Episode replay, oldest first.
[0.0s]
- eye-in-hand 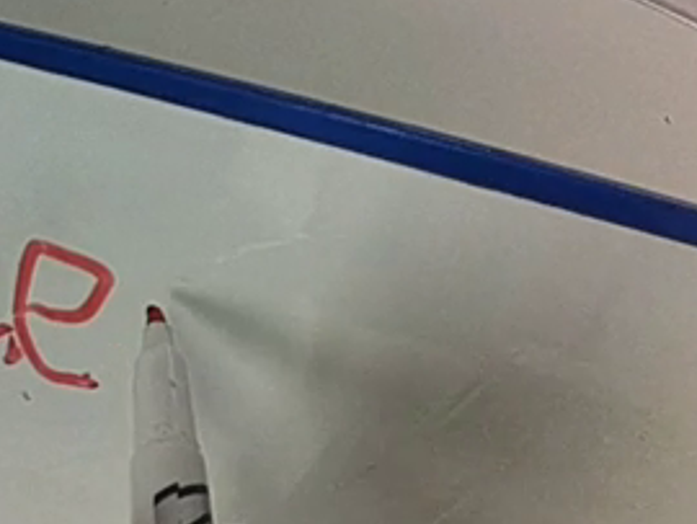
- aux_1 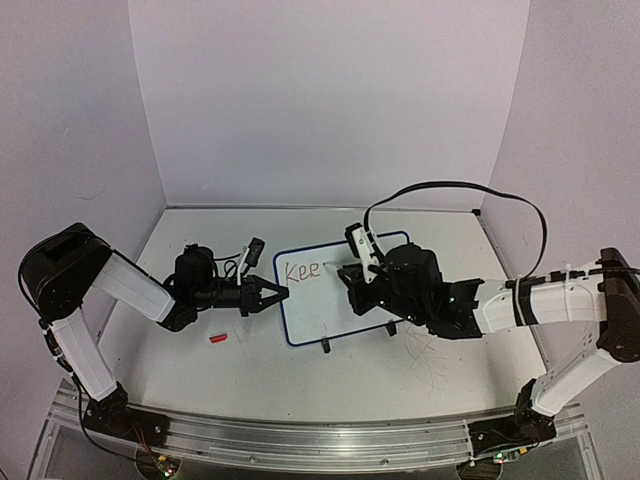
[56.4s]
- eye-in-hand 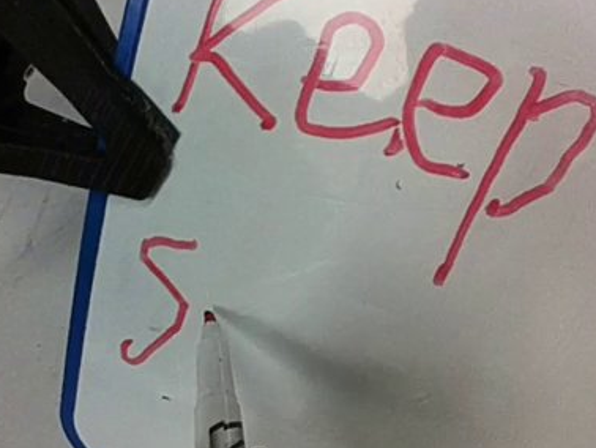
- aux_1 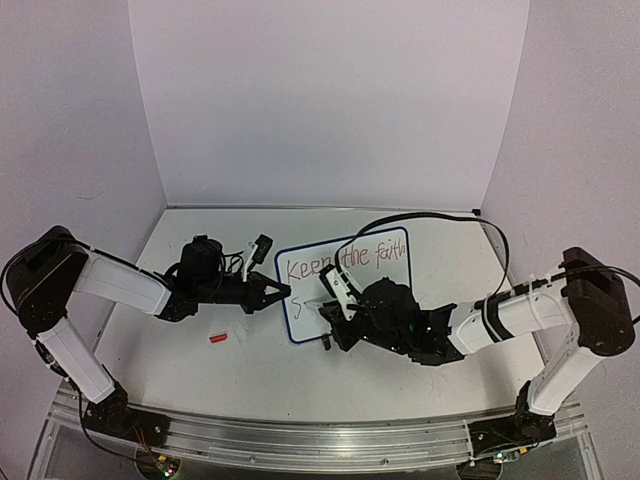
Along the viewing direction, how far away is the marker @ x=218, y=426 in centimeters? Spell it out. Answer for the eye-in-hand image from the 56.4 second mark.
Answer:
Ten centimetres.
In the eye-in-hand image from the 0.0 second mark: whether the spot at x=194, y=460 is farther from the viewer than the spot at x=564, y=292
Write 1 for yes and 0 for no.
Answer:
0
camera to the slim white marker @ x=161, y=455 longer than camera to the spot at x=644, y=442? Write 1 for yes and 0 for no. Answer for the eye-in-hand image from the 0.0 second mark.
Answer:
0
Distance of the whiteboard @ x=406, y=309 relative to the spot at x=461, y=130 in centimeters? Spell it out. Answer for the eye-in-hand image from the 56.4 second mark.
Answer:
Four centimetres.
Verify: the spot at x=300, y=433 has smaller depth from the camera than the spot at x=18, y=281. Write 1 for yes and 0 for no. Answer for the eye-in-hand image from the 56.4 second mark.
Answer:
1
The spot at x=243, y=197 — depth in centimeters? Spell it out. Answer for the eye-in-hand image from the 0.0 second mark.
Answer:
Fourteen centimetres.
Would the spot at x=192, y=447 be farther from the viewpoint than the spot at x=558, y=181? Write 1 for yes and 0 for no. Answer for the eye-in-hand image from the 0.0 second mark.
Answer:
0
